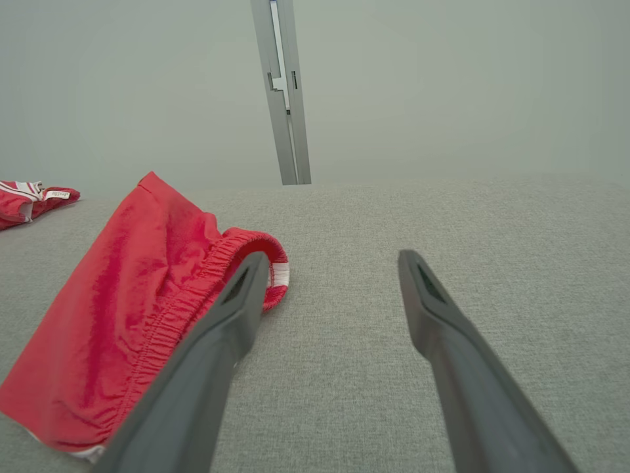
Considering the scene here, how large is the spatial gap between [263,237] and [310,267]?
0.07 meters

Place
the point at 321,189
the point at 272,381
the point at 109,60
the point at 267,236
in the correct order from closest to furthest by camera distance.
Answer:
the point at 272,381
the point at 267,236
the point at 321,189
the point at 109,60

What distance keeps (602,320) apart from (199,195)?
1.566 ft

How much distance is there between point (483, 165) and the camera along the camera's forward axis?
0.74 m

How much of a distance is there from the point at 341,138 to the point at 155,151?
1.527ft

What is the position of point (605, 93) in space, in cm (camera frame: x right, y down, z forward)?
(59.2, -29.1, 62.8)

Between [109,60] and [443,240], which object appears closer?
[443,240]

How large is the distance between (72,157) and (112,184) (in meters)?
0.12

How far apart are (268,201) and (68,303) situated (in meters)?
0.27

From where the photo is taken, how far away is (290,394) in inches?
8.03

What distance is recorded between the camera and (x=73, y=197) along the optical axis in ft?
1.76

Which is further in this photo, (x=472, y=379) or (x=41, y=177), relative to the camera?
(x=41, y=177)

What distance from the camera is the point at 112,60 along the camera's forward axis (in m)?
0.71

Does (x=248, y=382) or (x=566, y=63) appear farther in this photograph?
(x=566, y=63)

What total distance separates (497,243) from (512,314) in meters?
0.09

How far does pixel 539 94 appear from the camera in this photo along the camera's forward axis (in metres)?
0.65

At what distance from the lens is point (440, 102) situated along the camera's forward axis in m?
0.68

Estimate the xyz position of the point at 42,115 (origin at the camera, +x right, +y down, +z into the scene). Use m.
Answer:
(-0.680, -0.302, 0.795)

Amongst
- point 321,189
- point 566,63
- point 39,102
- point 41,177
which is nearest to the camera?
point 321,189

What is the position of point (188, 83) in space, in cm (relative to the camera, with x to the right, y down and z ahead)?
(-27.9, -34.0, 71.7)

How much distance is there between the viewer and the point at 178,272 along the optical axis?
225mm

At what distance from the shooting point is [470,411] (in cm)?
6.1

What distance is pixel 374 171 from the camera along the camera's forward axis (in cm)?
77.3
